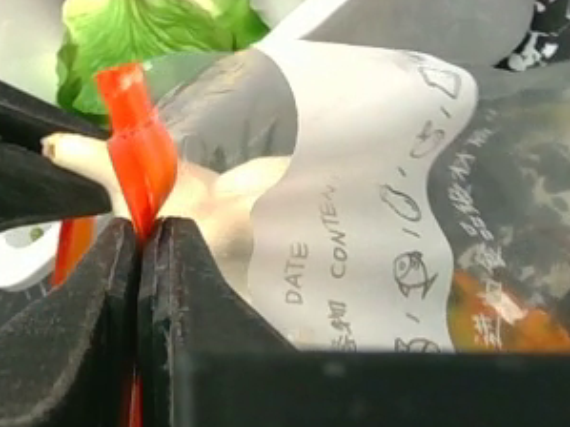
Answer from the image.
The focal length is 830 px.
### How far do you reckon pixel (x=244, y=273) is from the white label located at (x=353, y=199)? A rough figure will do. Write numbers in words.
thirty millimetres

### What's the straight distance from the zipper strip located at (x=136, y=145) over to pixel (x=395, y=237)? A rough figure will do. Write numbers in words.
sixty-two millimetres

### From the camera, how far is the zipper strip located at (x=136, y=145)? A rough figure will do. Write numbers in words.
one hundred thirty-eight millimetres

